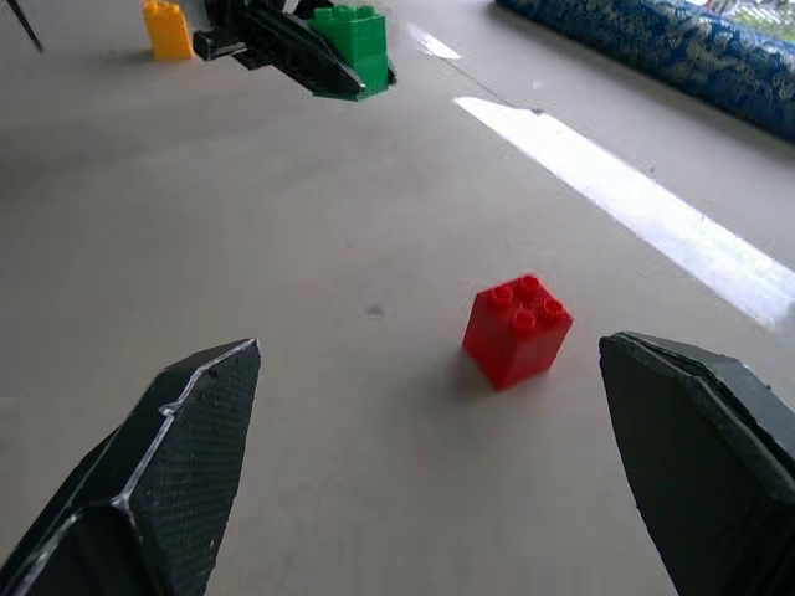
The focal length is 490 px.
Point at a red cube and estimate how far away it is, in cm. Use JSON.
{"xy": [517, 328], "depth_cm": 19.9}
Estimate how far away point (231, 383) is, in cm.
8.6
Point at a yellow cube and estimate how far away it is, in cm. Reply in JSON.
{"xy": [175, 50], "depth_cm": 42.7}
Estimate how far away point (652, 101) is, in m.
0.464
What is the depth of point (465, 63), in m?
0.487
